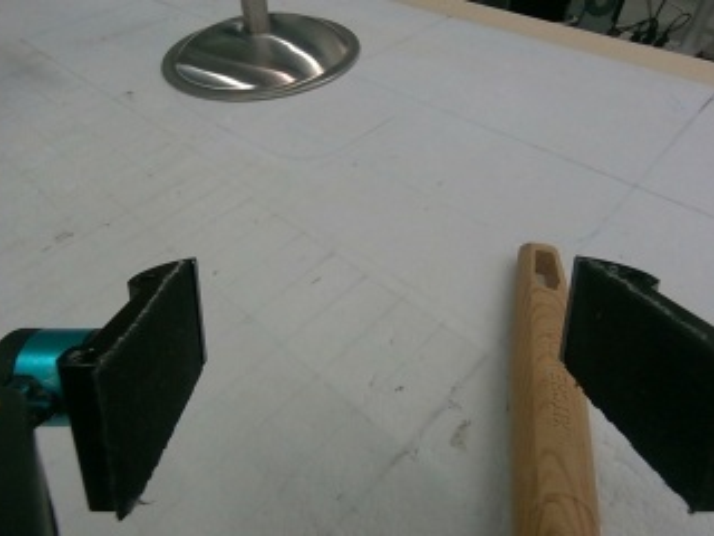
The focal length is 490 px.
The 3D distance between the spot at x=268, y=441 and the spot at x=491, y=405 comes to 2.9 inches.
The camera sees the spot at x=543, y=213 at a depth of 9.0 inches.
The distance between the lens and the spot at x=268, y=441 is 6.1 inches.
